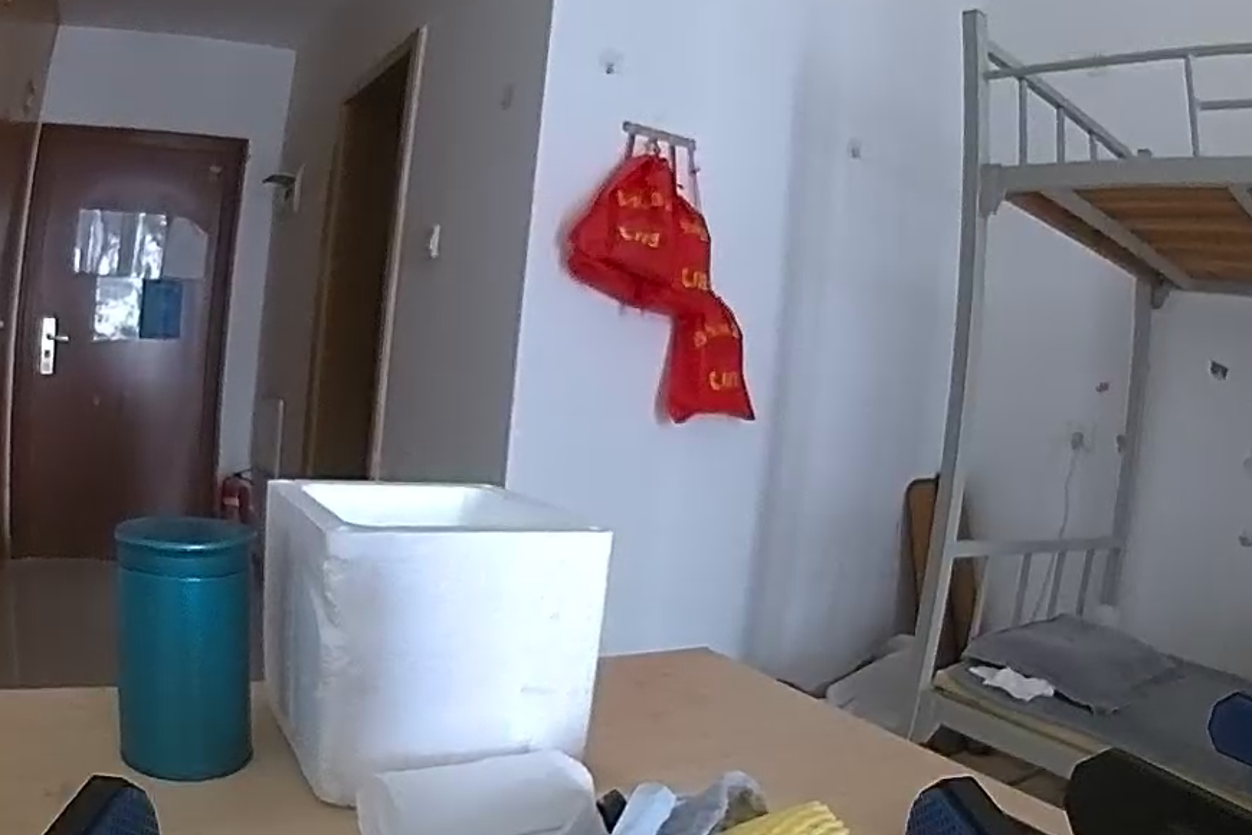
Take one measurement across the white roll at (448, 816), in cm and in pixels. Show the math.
True span ≈ 12.9 cm
Endpoints: (358, 829), (596, 797)
Span in the image = √((596 - 358)² + (829 - 797)²) = 240 px
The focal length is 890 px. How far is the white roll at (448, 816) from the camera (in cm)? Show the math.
Depth = focal length × true span / span in the image = 890 × 12.9 / 240 = 47.8 cm
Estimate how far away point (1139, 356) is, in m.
2.020
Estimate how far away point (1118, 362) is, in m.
2.095
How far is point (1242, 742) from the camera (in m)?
0.186
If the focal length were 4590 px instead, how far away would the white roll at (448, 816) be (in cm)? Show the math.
Depth = focal length × true span / span in the image = 4590 × 12.9 / 240 = 246.7 cm
